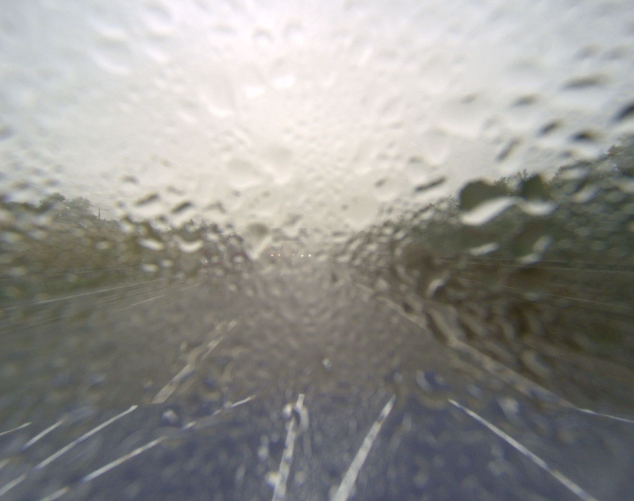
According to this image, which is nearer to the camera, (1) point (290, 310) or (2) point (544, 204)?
(1) point (290, 310)

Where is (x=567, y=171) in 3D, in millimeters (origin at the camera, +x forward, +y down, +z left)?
(37464, -9950, -31584)

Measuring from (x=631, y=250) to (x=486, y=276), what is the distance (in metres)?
31.0

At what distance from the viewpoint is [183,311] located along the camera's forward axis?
784cm

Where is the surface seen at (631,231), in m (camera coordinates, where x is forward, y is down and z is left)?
(26.94, -1.70, -28.32)

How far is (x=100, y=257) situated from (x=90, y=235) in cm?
690

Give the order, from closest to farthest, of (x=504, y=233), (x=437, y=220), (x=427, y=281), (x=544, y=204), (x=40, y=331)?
(x=40, y=331)
(x=427, y=281)
(x=544, y=204)
(x=504, y=233)
(x=437, y=220)

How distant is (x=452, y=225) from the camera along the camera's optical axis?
5921 centimetres

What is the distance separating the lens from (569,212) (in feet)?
109

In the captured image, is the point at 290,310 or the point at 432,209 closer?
the point at 290,310

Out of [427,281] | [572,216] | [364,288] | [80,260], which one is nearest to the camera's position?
[427,281]

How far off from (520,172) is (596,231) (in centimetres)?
1577

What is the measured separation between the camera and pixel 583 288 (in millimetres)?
4387

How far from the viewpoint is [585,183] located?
3076 centimetres

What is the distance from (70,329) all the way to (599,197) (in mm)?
42063

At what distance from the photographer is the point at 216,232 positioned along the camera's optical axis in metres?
23.3

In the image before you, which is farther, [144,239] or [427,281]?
[144,239]

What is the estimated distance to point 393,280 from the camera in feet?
45.5

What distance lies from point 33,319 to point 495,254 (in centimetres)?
4921

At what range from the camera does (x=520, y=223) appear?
39.3 metres

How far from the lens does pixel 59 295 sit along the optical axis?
12787 millimetres

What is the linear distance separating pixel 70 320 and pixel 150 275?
608 inches

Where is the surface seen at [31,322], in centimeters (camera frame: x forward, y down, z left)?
(682, 188, 743)
